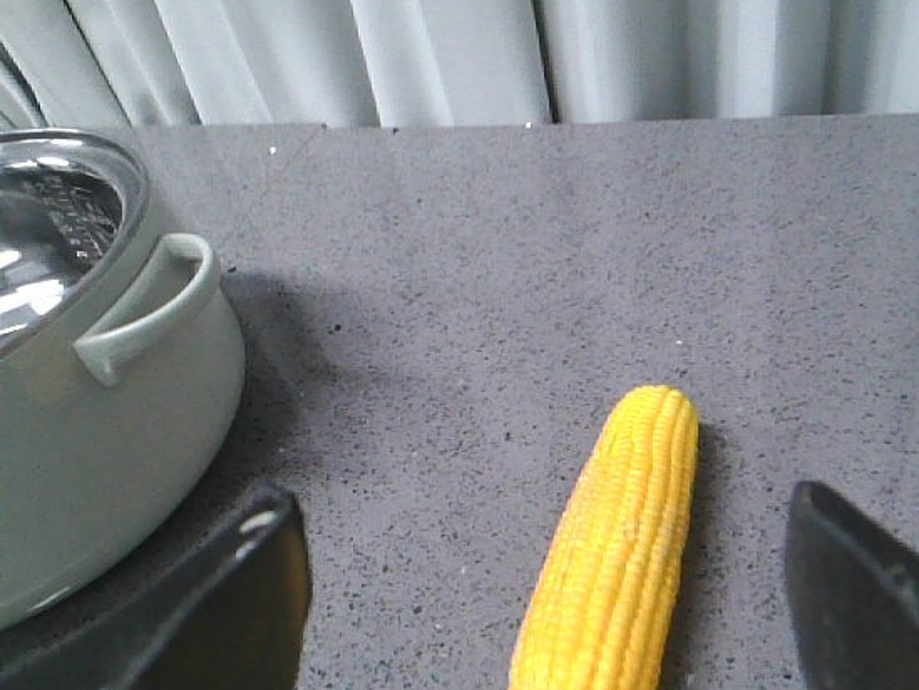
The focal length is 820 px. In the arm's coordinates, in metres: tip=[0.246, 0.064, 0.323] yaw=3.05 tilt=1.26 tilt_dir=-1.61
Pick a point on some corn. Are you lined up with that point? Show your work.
Corn: pixel (586, 667)
Going straight down, the gripper lands: below the image
Gap right in the image: about -0.012 m
Gap up in the image: about 0.068 m
Image right, in the arm's axes = (cos(yaw), sin(yaw)) = (cos(3.05), sin(3.05)) = (-0.996, 0.091)
Image up, in the arm's axes = (-sin(yaw), cos(yaw)) = (-0.091, -0.996)
Move = gap right * image right + gap up * image up = -0.012 * (-0.996, 0.091) + 0.068 * (-0.091, -0.996) = (0.006, -0.069) m
Target = tip + move = (0.246, 0.064) + (0.006, -0.069) = (0.252, -0.005) m
Length of the move = sqrt(0.006^2 + (-0.069)^2) = 0.069 m
Lined up (within 0.02 m)? 0.069 >= 0.02, so no
